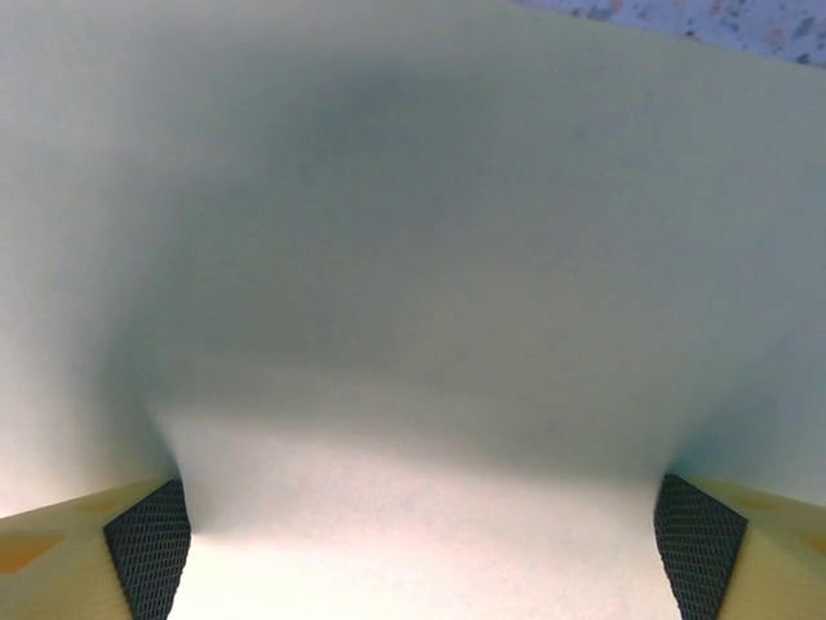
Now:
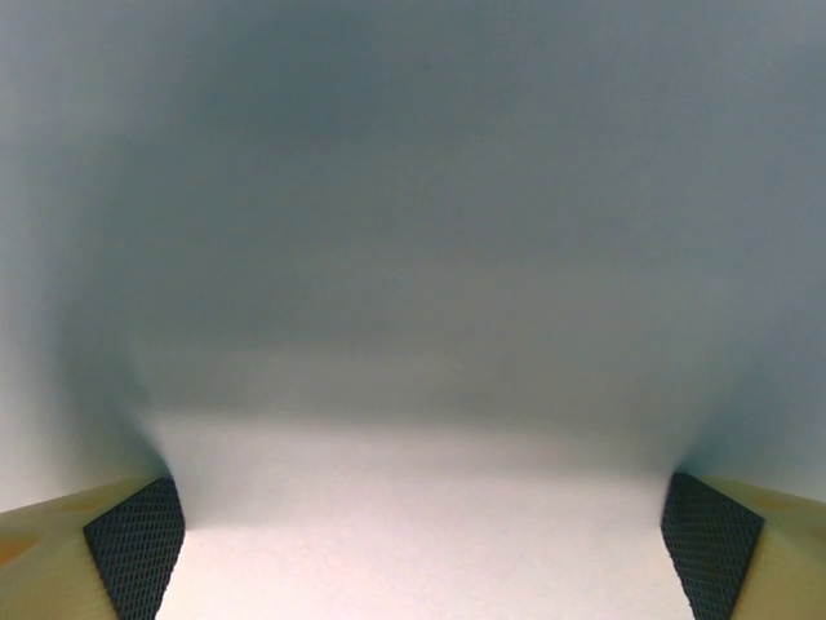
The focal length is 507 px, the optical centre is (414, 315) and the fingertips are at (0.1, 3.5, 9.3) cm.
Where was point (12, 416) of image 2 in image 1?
[50, 412]
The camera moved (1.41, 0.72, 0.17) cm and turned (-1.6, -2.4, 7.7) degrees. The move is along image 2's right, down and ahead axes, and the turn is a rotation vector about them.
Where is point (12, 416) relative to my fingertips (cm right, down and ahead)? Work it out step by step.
Match in image 1: (50, 412)
Lens distortion: small
Without the rotation = (50, 412) rotated by (1.6, 2.4, -7.7) degrees = (98, 440)
Disparity in x = 98 − 12 = 86 px
Pixels from centre = 98 − 414 = -316 px
Depth = (focal length × move right − pixels from centre × move ahead) / disparity = (507 × 1.41 − (-316) × 0.17) / 86 = (714.87 − (-53.72)) / 86 = 768.59 / 86 = 8.9 cm
Right of the camera = (x − centre x) × depth / focal length = (12 − 414) × 8.9 / 507 = -7.1 cm
Down from the camera = (y − centre y) × depth / focal length = (416 − 315) × 8.9 / 507 = 1.8 cm
Offset = (right, down, depth) − fingertips = (-7.1, 1.8, 8.9) − (0.1, 3.5, 9.3) = (-7.2, -1.7, -0.4) cm
Between the fingers? no
